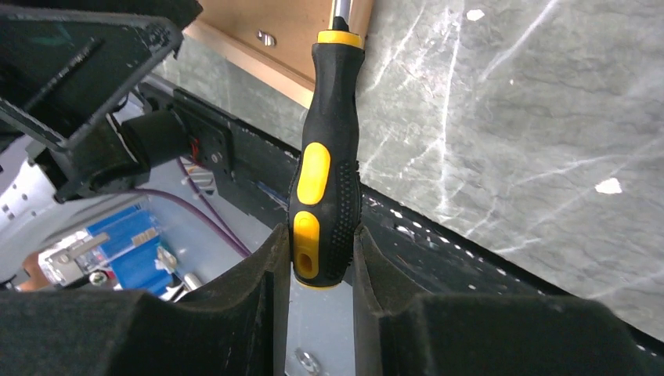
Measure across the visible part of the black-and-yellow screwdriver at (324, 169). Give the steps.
True size ≈ 9.8 cm
Edge pixels: (322, 287), (328, 30)
Apparent size = √((328 - 322)² + (287 - 30)²) = 257 px
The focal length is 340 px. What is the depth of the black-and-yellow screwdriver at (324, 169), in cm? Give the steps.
Depth = focal length × true size / apparent size = 340 × 9.8 / 257 = 13.0 cm
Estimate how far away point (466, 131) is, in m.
0.198
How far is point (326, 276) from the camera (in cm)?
13.6
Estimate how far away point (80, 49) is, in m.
0.163
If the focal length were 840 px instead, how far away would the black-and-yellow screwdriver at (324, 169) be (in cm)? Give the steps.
Depth = focal length × true size / apparent size = 840 × 9.8 / 257 = 32.0 cm
